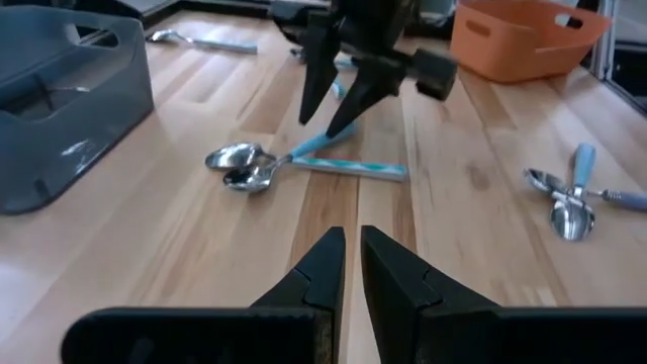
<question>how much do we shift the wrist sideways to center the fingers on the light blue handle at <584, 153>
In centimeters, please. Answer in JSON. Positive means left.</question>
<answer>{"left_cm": -25.0}</answer>
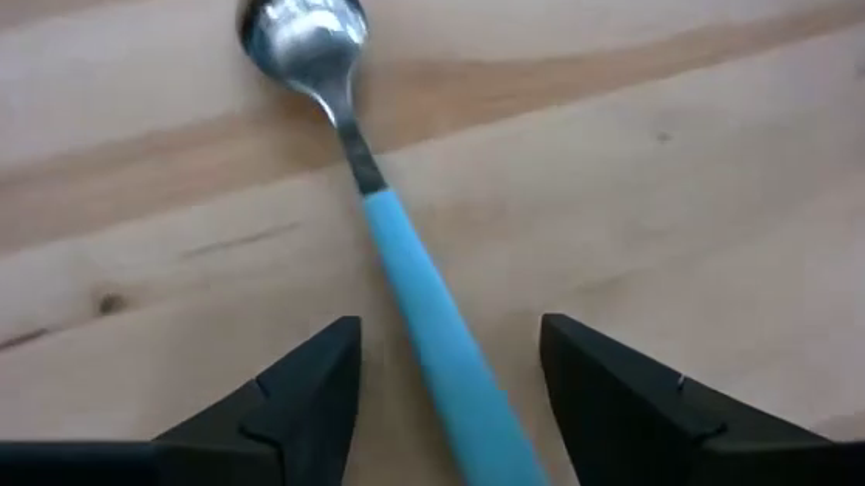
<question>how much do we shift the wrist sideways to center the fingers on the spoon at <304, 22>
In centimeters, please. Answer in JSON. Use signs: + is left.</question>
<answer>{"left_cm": 3.4}</answer>
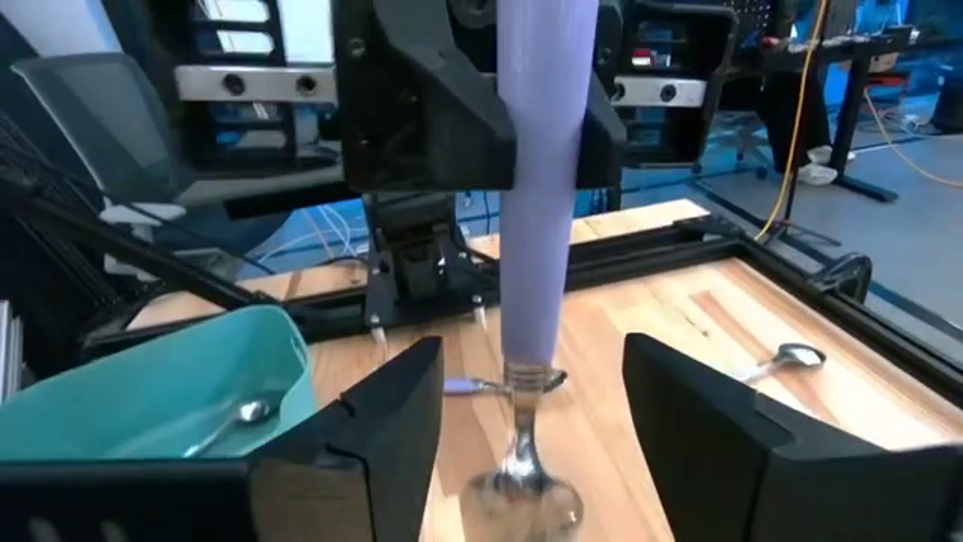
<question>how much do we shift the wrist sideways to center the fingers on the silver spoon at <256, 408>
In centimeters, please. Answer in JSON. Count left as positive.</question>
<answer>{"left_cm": 21.3}</answer>
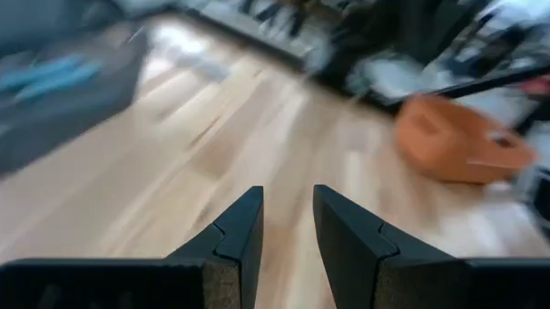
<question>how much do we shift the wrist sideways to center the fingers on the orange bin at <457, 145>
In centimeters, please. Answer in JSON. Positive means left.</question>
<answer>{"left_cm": -25.0}</answer>
